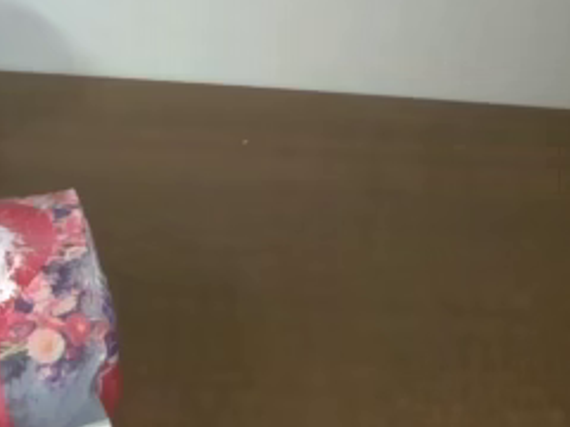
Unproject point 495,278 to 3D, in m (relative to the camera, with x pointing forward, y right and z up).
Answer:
(0.432, 0.116, -0.036)

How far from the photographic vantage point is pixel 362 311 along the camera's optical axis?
396mm

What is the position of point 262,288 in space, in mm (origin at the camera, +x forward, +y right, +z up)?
(404, -12, -39)

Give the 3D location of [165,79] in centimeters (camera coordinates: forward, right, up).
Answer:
(62.5, -9.9, 11.0)

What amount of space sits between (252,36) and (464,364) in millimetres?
335

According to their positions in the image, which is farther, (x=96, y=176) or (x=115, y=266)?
(x=96, y=176)

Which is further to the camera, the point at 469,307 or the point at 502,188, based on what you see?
the point at 502,188

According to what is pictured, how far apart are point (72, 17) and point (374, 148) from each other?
0.259 metres

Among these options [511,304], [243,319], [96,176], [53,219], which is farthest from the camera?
[96,176]

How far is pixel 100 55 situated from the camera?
612 millimetres

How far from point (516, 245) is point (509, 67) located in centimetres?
21.2

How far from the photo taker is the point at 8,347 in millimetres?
265

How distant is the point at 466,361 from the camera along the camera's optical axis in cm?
37.0

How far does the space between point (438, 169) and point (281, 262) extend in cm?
16.3

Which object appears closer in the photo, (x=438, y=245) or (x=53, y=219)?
(x=53, y=219)

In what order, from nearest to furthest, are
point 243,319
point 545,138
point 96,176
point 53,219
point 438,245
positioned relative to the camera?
point 53,219, point 243,319, point 438,245, point 96,176, point 545,138

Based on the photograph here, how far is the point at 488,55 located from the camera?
0.614 m

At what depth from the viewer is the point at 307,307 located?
0.394m

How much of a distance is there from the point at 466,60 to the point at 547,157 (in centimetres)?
10.5

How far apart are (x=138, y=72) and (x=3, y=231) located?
33.2 centimetres

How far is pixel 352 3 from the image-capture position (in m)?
0.591

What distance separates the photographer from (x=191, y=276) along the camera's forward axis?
409 millimetres

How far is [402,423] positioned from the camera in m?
0.334
